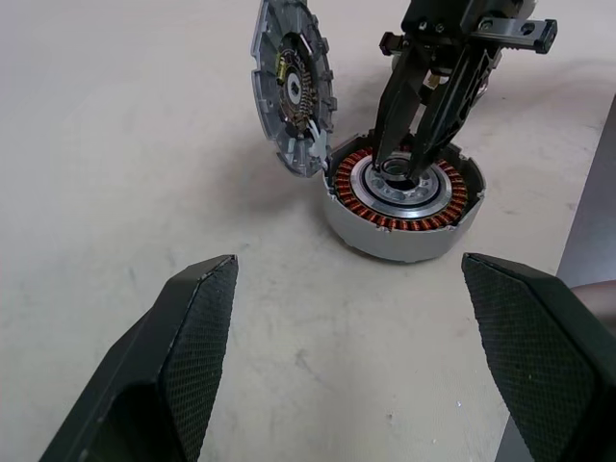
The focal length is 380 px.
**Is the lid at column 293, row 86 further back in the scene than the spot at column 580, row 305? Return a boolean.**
True

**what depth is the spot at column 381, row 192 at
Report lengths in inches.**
7.9 inches from the camera.

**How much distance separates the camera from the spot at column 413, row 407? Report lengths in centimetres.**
15.2 centimetres or so.

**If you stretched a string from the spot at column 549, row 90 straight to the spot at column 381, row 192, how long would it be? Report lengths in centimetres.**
About 22.0 centimetres.

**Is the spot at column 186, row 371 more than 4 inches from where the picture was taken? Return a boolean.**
False

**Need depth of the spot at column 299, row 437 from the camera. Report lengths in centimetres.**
The spot at column 299, row 437 sits about 14.5 centimetres away.

